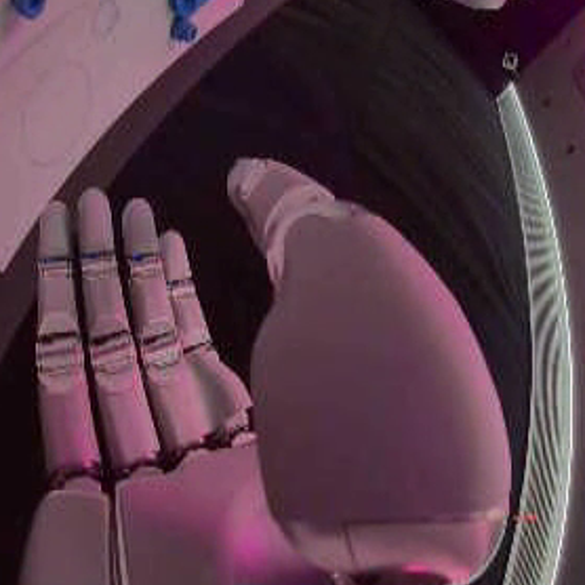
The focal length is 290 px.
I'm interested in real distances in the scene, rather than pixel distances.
What's the distance between the spot at pixel (154, 68) and the spot at pixel (97, 179)? A rough figure will do. Tell me briefly.
Answer:
Straight line: 5 in.
Am I right that the spot at pixel (55, 15) is closer to the camera than the spot at pixel (72, 93), or not?
Answer:
yes
What distance is the spot at pixel (154, 68) from the camera at? A rough figure will do. Tell me briefly.
Answer:
Roughly 9 in from the viewpoint.
